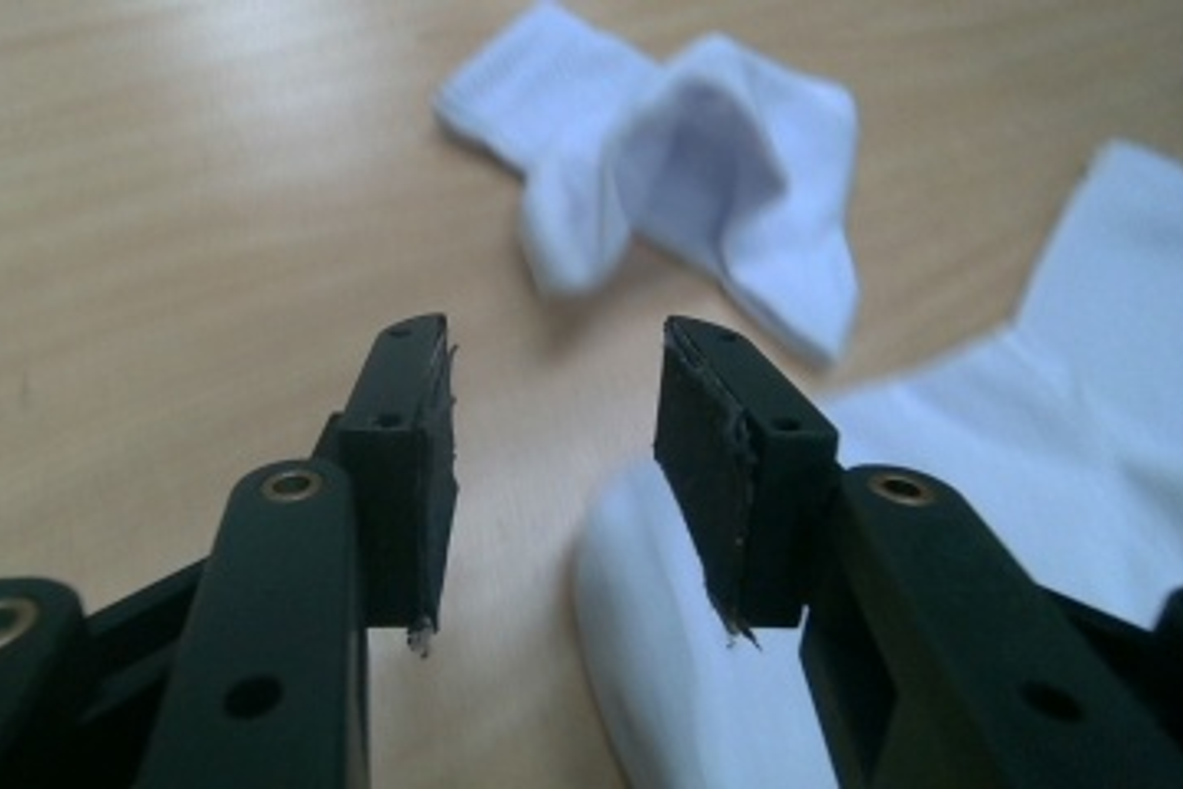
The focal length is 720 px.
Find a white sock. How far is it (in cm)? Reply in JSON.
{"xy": [691, 156], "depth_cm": 19.3}
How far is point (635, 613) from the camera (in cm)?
14.8
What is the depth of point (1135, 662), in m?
0.062
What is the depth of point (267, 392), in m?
0.165
